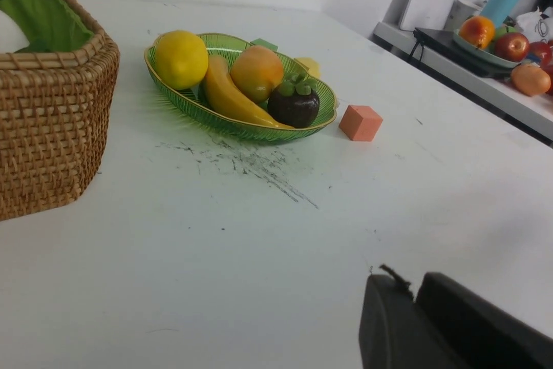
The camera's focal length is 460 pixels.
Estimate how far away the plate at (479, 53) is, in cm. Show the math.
Physical size ≈ 18.4 cm
Edge pixels: (453, 35), (512, 67)
Size in the image = √((512 - 453)² + (67 - 35)²) = 67 px
Distance from the camera = focal length · physical size / size in the image = 460 · 18.4 / 67 = 126.3 cm
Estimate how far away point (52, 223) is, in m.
0.349
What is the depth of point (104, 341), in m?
0.286
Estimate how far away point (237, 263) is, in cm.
38.0
